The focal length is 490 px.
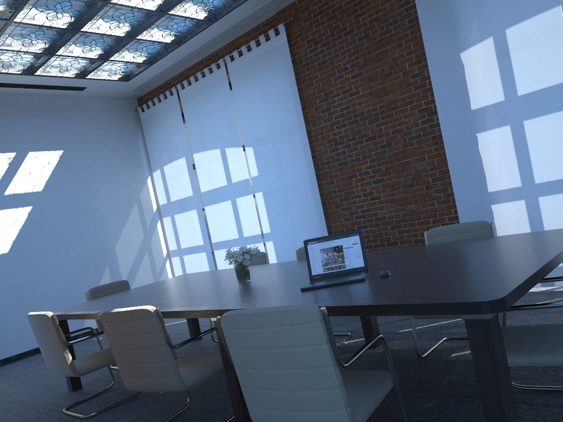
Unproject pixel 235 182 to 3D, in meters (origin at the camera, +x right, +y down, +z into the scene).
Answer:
(-0.73, -0.75, 7.64)

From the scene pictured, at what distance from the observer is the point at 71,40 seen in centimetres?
622

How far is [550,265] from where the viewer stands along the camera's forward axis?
7.52 feet

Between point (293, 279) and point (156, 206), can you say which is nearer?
point (293, 279)

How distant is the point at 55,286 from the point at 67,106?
3001 mm

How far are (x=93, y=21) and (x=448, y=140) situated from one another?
4.37 meters

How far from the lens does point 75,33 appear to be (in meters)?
6.02

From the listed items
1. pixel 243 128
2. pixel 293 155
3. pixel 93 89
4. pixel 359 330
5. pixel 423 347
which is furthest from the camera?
pixel 93 89

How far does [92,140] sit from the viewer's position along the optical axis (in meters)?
8.43

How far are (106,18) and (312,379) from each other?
5.43 m

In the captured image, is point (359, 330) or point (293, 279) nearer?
point (293, 279)

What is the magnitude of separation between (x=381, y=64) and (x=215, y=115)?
2.97m

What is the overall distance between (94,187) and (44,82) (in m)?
1.83

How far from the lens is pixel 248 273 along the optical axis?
3971mm

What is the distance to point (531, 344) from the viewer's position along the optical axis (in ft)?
7.88

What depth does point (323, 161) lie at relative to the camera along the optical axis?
6.53m

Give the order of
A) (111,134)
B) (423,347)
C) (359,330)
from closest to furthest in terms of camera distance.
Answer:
(423,347) → (359,330) → (111,134)

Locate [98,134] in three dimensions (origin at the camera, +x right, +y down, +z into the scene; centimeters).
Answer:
(-321, -167, 852)

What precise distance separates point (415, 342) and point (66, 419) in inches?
114

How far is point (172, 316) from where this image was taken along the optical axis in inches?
128

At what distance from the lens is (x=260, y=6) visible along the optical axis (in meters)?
6.34

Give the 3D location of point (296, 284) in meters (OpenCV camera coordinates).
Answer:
(0.10, 0.36, 3.27)

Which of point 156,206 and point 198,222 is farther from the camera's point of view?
point 156,206
